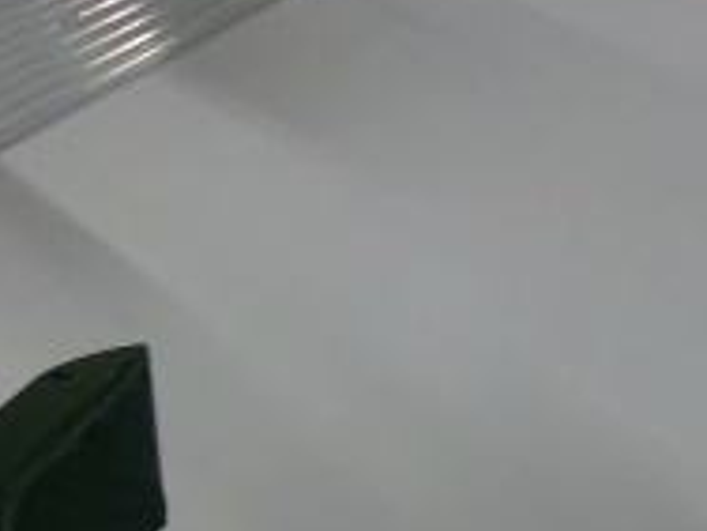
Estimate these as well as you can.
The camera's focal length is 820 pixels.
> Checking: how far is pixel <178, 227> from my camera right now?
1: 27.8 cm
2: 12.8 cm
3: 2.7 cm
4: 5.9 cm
1
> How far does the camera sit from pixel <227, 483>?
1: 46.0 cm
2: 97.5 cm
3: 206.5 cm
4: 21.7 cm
4
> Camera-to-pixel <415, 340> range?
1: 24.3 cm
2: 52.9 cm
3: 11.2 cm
1
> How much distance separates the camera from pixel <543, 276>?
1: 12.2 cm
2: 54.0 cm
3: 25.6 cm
3
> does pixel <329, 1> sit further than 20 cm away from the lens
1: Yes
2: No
1
